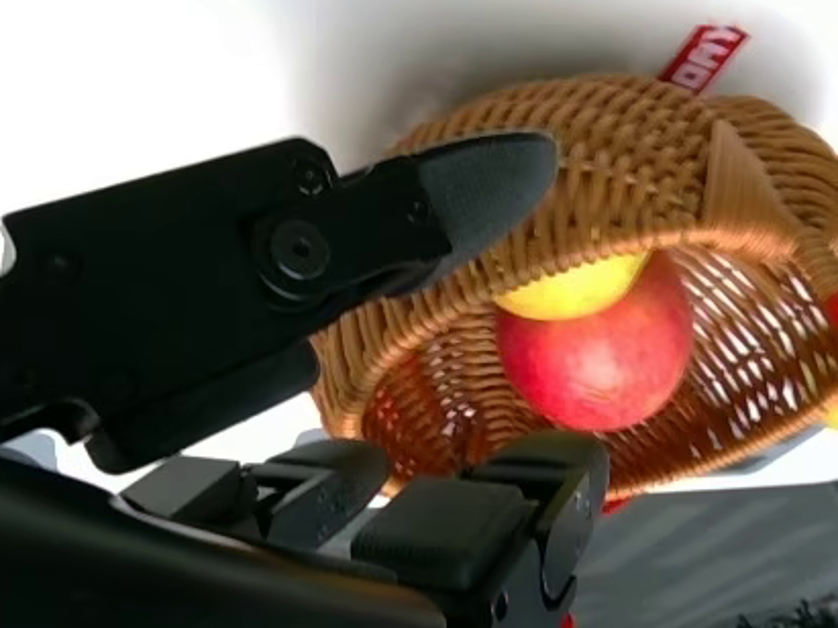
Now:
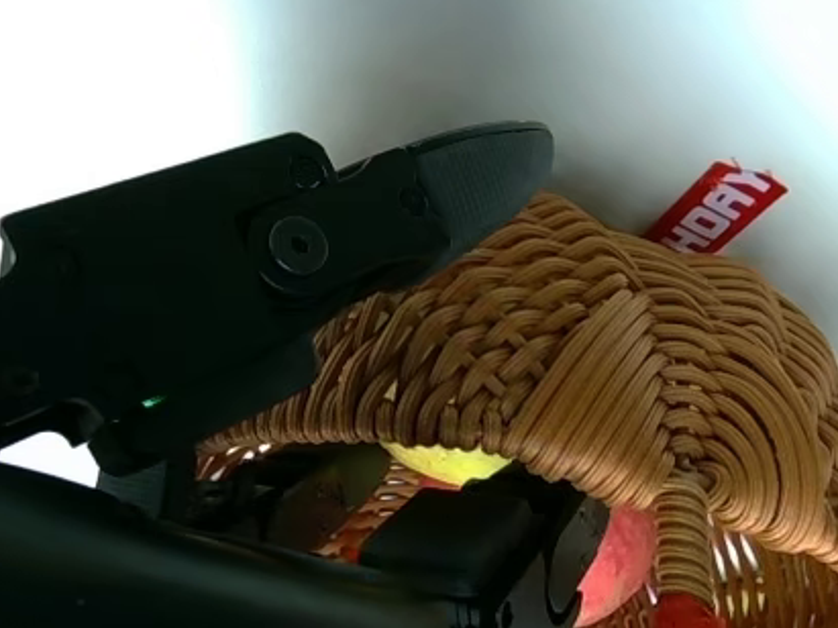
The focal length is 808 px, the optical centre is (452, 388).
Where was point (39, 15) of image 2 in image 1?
[164, 103]
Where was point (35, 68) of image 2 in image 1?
[164, 145]
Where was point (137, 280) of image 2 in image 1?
on the gripper
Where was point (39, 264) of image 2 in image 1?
on the gripper
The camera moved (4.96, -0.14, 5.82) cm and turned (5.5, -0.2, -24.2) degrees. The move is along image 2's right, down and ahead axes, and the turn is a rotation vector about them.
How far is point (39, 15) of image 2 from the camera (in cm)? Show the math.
In image 1: (164, 103)
Lens distortion: small
Without the rotation = (164, 103) rotated by (-5.5, 0.2, 24.2) degrees = (298, 98)
Shift in x = 298 - 39 = 259 px
Pixels from centre = 298 - 452 = -154 px
Depth = (focal length * move right - pixels from centre * move ahead) / shift = (808 * 4.96 - (-154) * 5.82) / 259 = (4007.68 - (-896.28)) / 259 = 4903.96 / 259 = 18.9 cm
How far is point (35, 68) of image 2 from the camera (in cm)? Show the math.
In image 1: (164, 145)
Lens distortion: small
Without the rotation = (164, 145) rotated by (-5.5, 0.2, 24.2) degrees = (281, 133)
Shift in x = 281 - 35 = 246 px
Pixels from centre = 281 - 452 = -171 px
Depth = (focal length * move right - pixels from centre * move ahead) / shift = (808 * 4.96 - (-171) * 5.82) / 246 = (4007.68 - (-995.22)) / 246 = 5002.9 / 246 = 20.3 cm
